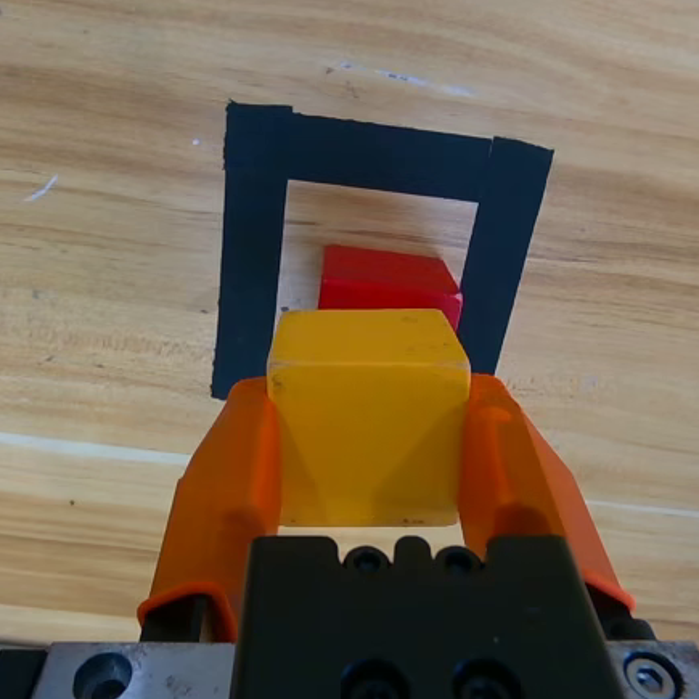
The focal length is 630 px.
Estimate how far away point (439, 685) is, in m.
0.064
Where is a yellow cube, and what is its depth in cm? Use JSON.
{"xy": [367, 383], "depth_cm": 12.8}
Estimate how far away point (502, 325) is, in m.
0.223
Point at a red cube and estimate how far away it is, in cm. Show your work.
Pixel: (363, 278)
Endpoints: (323, 274), (460, 294)
Size in pixels = √((460 - 323)² + (294 - 274)²) = 138 px
True size ≈ 3.9 cm
Distance = focal length · true size / size in pixels = 630 · 3.9 / 138 = 17.8 cm
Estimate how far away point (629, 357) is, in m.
0.228
